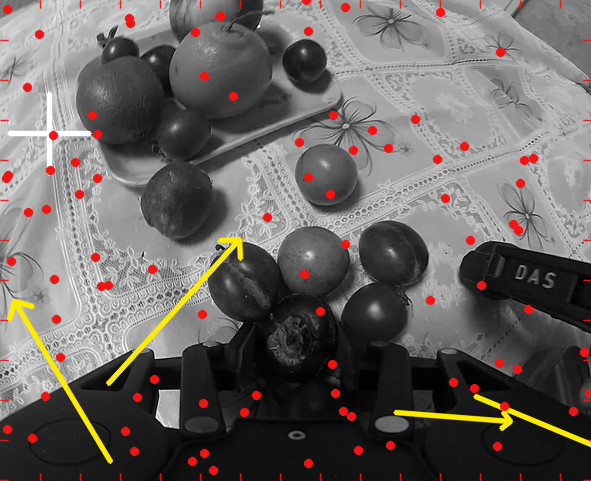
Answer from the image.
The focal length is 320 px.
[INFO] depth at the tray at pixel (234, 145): 193 mm
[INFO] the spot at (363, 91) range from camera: 245 mm
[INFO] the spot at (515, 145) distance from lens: 275 mm
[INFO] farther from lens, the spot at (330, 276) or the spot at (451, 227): the spot at (451, 227)
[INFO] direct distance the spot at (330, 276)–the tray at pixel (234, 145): 102 mm
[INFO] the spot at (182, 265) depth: 166 mm
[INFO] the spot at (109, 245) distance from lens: 155 mm
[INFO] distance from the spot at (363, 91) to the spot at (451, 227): 132 mm
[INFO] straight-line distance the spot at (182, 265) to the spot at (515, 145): 336 mm
